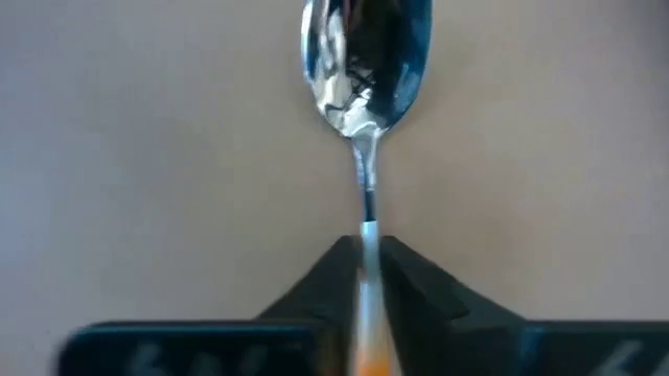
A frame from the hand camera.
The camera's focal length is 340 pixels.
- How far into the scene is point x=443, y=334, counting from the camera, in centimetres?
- ~6 centimetres
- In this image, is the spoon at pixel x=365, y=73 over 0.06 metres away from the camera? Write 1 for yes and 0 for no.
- 1
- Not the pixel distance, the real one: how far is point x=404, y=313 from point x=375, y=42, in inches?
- ~3 inches
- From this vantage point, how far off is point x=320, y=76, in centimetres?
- ~10 centimetres
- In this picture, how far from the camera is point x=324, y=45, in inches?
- ~4 inches
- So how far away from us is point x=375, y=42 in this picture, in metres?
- ~0.10 metres
